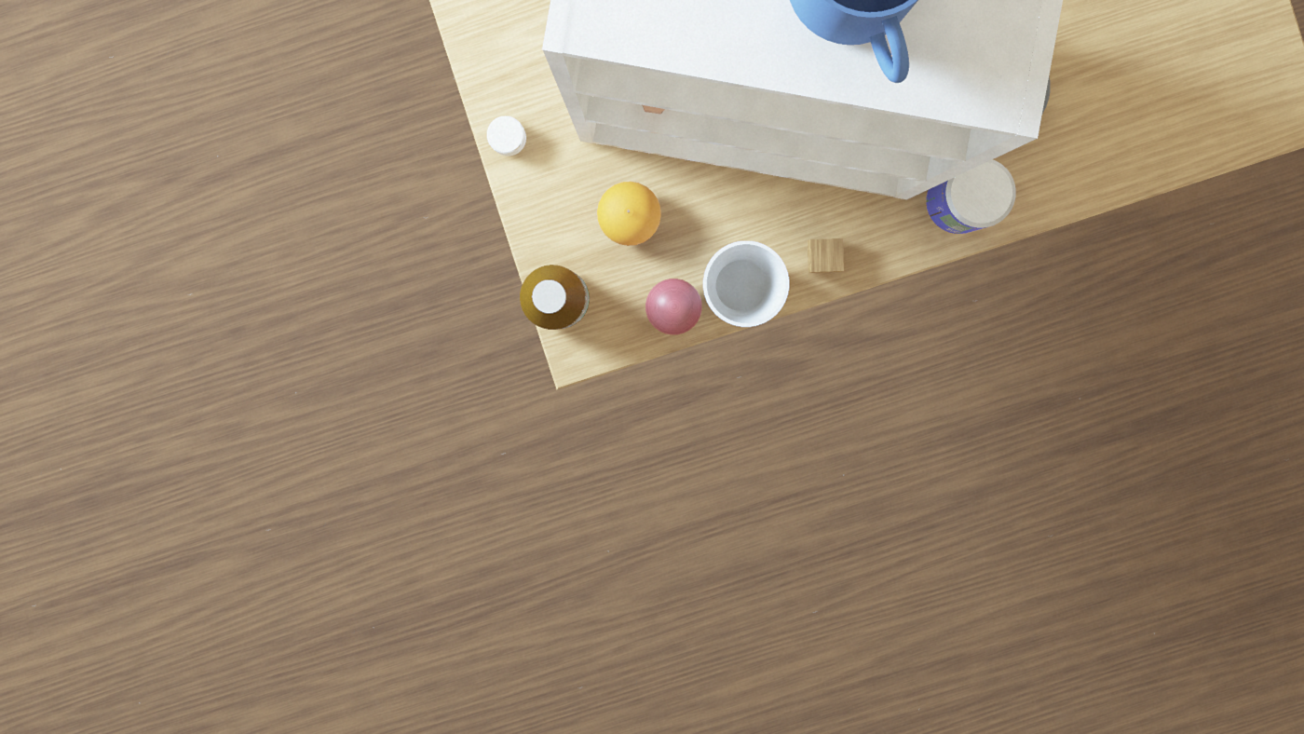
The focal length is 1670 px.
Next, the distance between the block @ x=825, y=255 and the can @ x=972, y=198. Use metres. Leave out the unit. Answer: 0.16
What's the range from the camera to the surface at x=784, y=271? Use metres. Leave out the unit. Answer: 1.60
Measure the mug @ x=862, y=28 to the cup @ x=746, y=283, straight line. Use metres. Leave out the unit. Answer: 0.65
